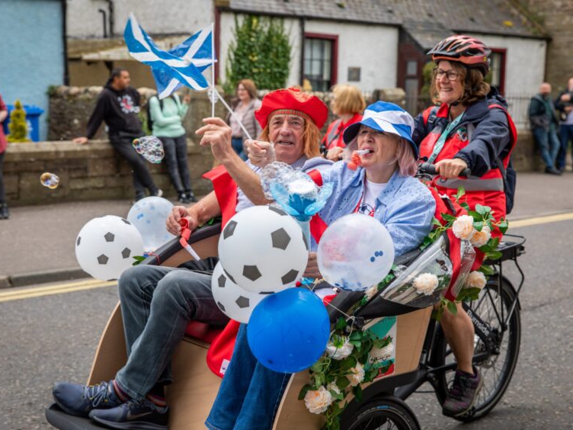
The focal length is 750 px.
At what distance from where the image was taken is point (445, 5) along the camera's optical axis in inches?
902

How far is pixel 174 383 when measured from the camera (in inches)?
129

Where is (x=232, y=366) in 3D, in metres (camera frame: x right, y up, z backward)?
(-0.21, -0.58, -2.86)

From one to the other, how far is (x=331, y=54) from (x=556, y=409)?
1694cm

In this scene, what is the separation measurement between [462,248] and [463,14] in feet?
70.7

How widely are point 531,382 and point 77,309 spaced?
349cm

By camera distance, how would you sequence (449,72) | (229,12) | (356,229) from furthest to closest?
(229,12), (449,72), (356,229)

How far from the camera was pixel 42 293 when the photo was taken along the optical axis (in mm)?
6543

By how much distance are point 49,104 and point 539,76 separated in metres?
15.6

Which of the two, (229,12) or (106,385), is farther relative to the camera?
(229,12)

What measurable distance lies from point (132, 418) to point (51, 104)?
570 inches

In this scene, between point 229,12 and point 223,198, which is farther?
point 229,12

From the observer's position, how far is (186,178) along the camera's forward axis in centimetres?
1093

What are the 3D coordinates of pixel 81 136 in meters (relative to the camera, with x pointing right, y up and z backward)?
(-4.42, 1.70, -16.06)

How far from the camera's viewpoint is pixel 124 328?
3.30 metres

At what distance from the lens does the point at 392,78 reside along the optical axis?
21.4 meters

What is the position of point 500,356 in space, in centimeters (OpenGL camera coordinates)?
(129, -85, -453)

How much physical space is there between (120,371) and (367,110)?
1.53m

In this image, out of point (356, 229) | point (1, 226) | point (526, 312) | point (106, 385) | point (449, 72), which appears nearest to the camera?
point (356, 229)

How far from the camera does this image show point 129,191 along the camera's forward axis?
35.9 ft

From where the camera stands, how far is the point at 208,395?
3113 mm

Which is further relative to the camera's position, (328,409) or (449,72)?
(449,72)

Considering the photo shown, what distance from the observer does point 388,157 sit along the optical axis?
3240mm
